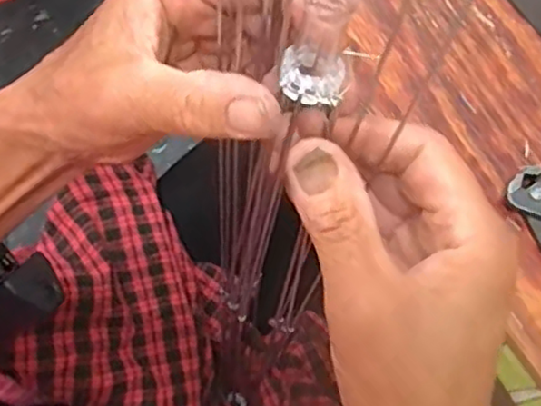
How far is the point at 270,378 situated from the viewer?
1.674 feet

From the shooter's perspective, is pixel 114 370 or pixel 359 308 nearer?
pixel 359 308

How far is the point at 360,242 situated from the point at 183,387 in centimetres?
28.3

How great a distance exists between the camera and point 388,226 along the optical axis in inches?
10.39

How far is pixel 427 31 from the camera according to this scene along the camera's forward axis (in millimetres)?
410

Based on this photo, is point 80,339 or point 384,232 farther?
point 80,339

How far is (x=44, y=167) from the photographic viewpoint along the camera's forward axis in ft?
0.957

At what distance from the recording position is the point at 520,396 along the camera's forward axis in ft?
1.257

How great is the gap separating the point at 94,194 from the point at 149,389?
0.137m

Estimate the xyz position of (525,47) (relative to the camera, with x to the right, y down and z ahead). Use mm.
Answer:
(160, -97, 405)

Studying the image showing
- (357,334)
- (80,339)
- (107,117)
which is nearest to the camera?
(357,334)

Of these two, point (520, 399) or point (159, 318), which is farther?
point (159, 318)

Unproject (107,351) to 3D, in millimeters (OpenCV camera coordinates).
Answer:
(-104, 94, 431)

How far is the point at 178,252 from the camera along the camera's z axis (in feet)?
1.586

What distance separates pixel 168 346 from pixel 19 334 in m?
0.102

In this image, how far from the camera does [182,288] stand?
1.539 ft

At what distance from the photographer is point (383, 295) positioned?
213mm

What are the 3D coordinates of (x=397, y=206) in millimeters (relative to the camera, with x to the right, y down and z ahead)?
(50, 1, 259)

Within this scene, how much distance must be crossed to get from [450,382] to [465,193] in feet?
0.205

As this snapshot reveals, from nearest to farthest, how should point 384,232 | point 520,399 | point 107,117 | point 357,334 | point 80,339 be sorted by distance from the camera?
point 357,334 → point 107,117 → point 384,232 → point 520,399 → point 80,339

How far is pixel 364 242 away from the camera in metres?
0.217

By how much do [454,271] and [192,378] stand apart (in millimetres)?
289

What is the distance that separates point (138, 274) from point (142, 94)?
0.829 ft
